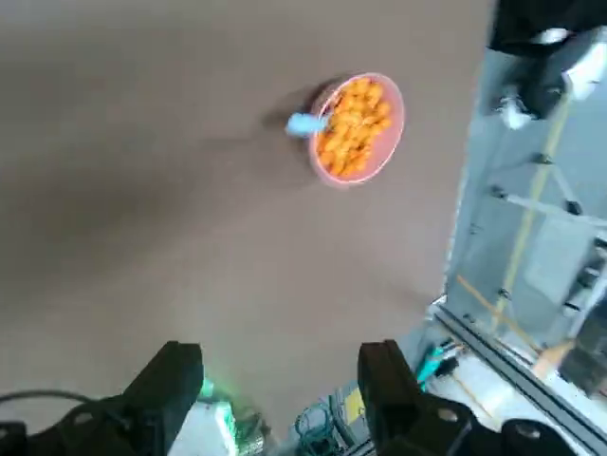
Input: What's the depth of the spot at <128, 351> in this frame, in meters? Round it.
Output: 0.49 meters
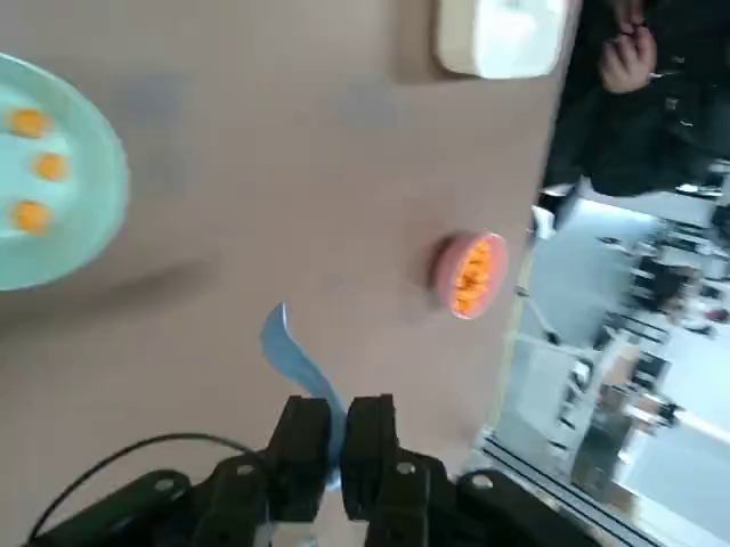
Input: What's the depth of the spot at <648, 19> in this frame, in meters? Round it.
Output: 0.92 meters
